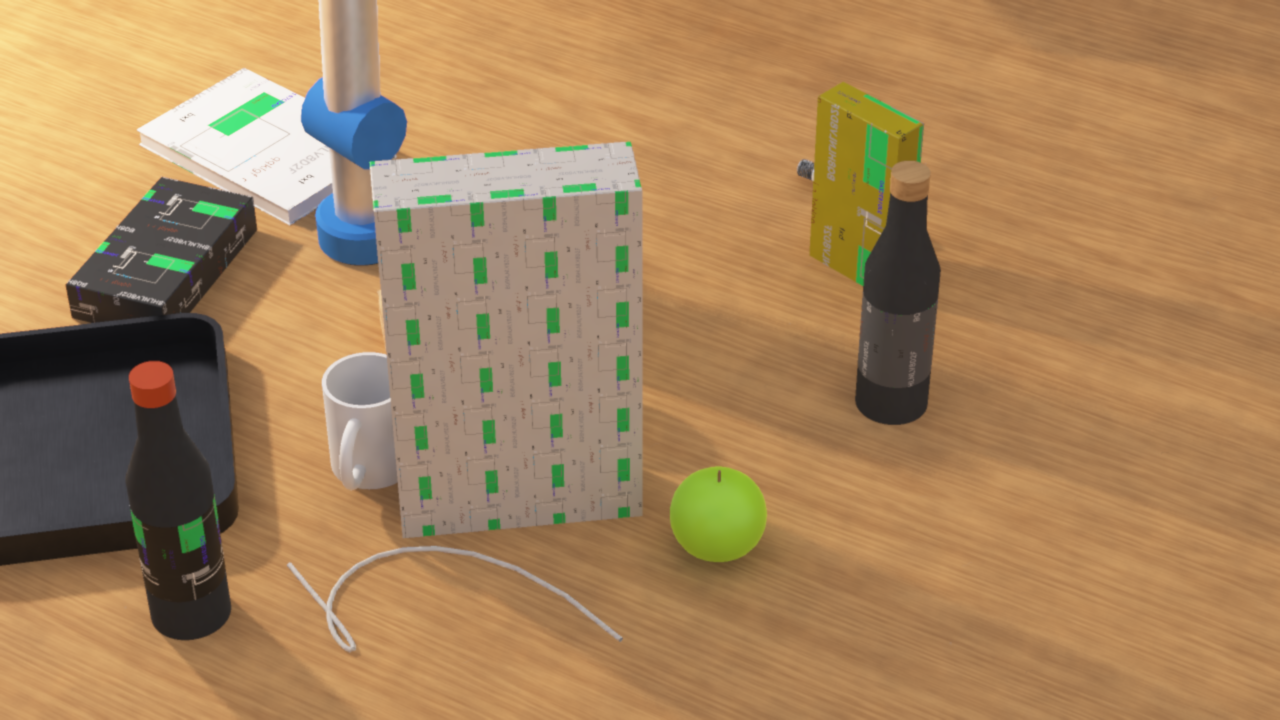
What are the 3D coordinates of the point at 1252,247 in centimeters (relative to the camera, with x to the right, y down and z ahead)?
(54.7, -10.0, 215.9)

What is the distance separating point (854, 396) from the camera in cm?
200.2

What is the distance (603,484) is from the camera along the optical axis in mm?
1864

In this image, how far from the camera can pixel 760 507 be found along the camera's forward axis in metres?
1.825

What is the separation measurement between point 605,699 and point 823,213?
21.79 inches

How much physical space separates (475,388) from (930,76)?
0.776 meters

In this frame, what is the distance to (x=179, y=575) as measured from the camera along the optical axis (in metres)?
1.746

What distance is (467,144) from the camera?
228.5 cm

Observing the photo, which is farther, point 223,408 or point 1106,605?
point 223,408

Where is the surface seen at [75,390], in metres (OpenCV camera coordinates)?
(-0.468, 0.025, 2.005)

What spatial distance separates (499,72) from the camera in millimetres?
2381

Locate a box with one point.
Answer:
(513, 335)

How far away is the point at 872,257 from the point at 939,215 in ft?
1.037

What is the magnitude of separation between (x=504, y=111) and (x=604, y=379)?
599 mm

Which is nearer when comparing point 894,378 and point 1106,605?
point 1106,605

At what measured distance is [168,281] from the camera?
2.061 metres

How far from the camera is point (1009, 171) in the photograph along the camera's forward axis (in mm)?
2250

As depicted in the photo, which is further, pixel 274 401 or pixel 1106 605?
pixel 274 401
